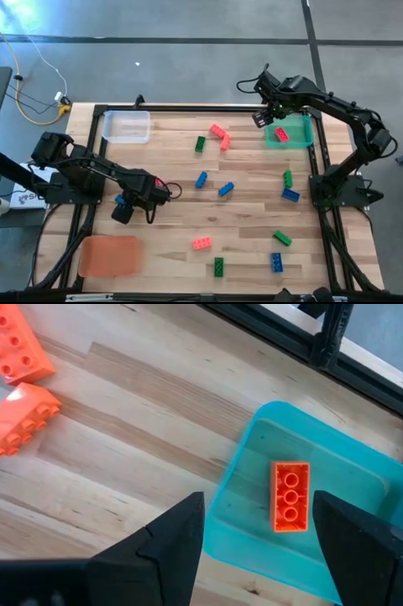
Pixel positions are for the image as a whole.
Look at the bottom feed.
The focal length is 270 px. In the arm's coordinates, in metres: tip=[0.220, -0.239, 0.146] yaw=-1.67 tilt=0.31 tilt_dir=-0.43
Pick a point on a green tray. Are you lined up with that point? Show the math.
Green tray: pixel (357, 484)
Where the gripper would land: (230, 464)
Offset right in the picture ≈ 0.135 m
Offset up in the picture ≈ -0.022 m
Picture right, in the arm's axes = (cos(yaw), sin(yaw)) = (cos(-1.67), sin(-1.67)) = (-0.099, -0.995)
Picture up, in the arm's axes = (-sin(yaw), cos(yaw)) = (0.995, -0.099)
Move = offset right × picture right + offset up × picture up = 0.135 × (-0.099, -0.995) + (-0.022) × (0.995, -0.099) = (-0.035, -0.132) m
Target = tip + move = (0.220, -0.239) + (-0.035, -0.132) = (0.185, -0.371) m
Length of the move = √((-0.035)² + (-0.132)²) = 0.137 m
Lined up (within 0.02 m)? 0.137 ≥ 0.02, so no
